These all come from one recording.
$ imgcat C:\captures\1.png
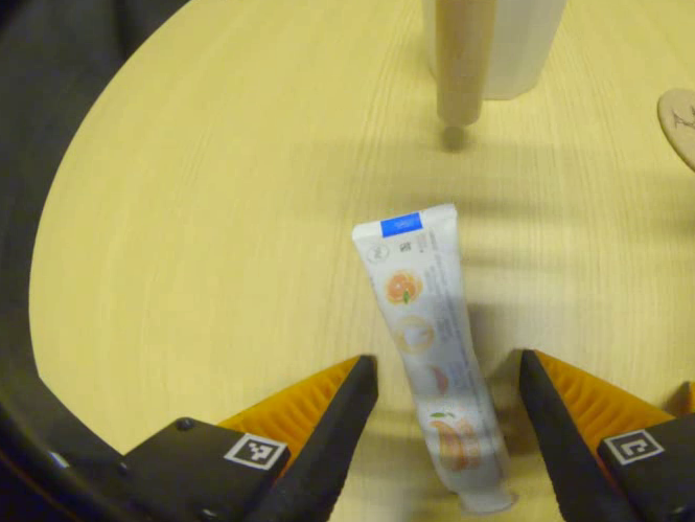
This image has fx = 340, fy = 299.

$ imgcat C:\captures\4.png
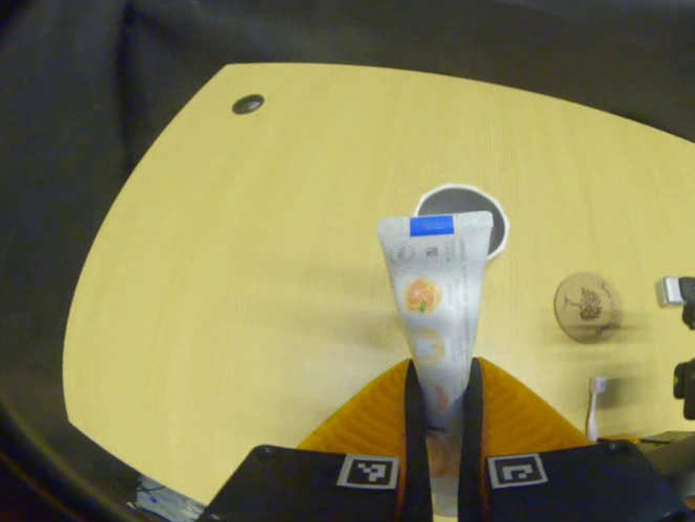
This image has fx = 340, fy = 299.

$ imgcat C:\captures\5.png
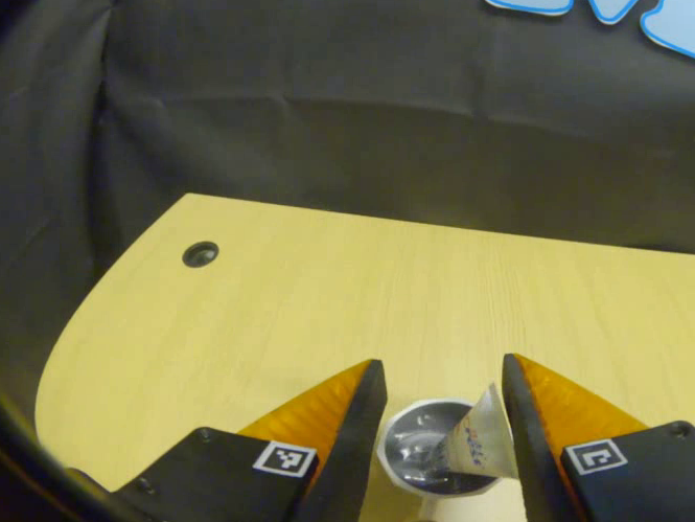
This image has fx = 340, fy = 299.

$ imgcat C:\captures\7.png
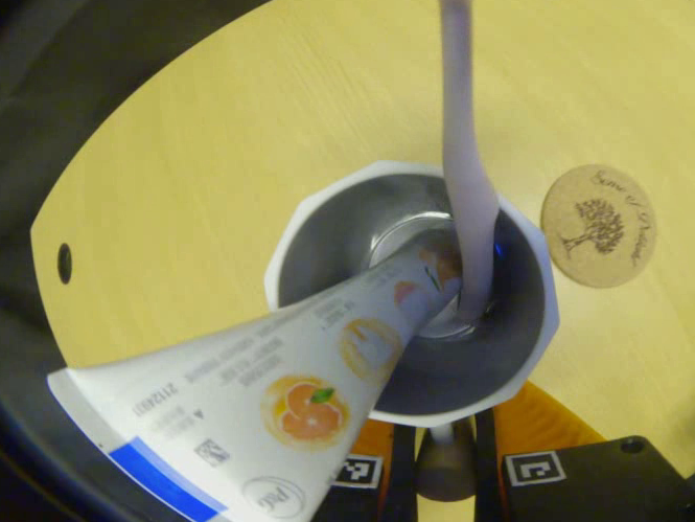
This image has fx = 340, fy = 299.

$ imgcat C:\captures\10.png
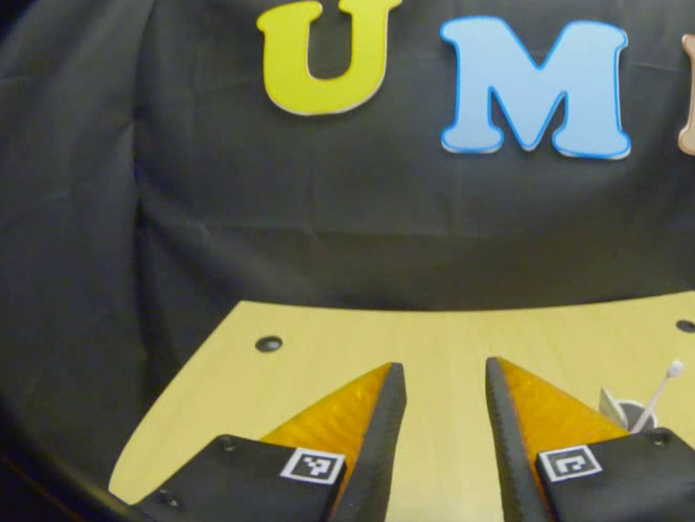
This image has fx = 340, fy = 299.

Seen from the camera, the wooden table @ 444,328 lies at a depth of 80 cm.
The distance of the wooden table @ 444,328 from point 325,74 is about 77 cm.
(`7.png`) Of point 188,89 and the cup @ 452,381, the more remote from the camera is point 188,89.
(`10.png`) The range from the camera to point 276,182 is 83 cm.
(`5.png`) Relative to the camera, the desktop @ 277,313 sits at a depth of 38 cm.
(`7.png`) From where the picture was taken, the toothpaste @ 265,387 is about 5 cm away.
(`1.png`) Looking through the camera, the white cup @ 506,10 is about 10 cm away.
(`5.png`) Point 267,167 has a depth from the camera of 58 cm.
